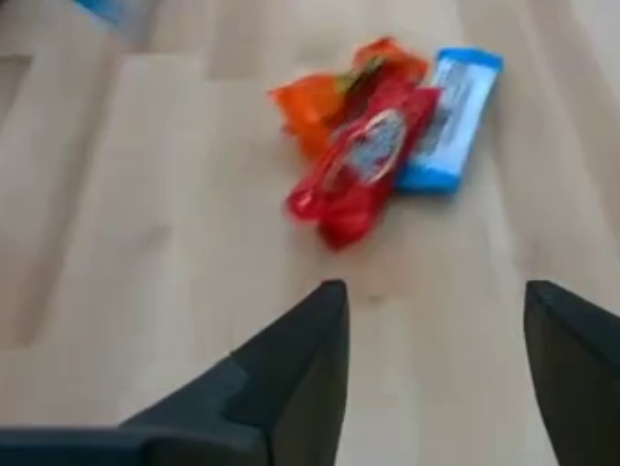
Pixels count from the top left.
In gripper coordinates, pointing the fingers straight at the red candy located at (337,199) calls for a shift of 3.0 cm to the left and 2.4 cm down.
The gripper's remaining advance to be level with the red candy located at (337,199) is 12.5 cm.
